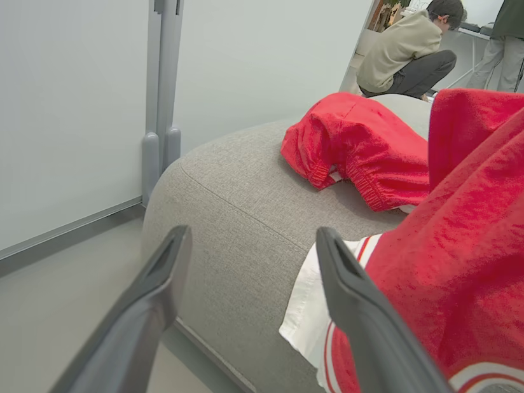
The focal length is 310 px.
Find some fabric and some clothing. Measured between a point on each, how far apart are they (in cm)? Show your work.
Fabric: pixel (519, 20), depth ≈ 218.6 cm
Clothing: pixel (409, 40), depth ≈ 186.7 cm
Offset across the image ≈ 109.5 cm
Depth offset = 218.6 - 186.7 = 31.9 cm
Straight-line distance = √(offset across the image² + depth offset²) = √(109.5² + 31.9²) = 114.1 cm
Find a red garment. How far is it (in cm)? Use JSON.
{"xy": [350, 138], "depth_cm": 32.9}
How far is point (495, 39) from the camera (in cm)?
240.6
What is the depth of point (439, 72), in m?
1.895
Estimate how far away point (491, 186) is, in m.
0.157
